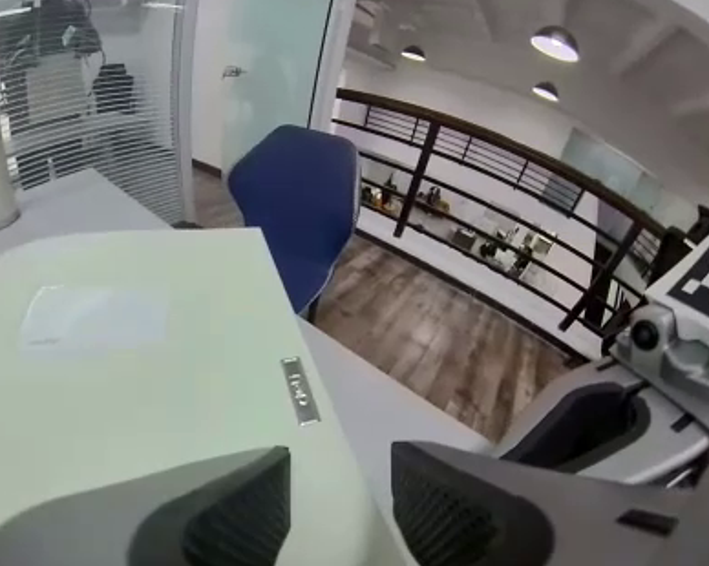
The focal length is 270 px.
The surface at column 479, row 380 lies at roughly 1.23 m from the camera.
The surface at column 426, row 484 lies at roughly 0.08 m from the camera.
The surface at column 317, row 232 lies at roughly 0.79 m from the camera.
The surface at column 211, row 150 lies at roughly 2.13 m from the camera.
The surface at column 561, row 260 lies at roughly 1.64 m from the camera.
The surface at column 433, row 249 lies at roughly 2.00 m from the camera.
From where the picture was taken, the surface at column 373, row 340 is about 1.27 m away.
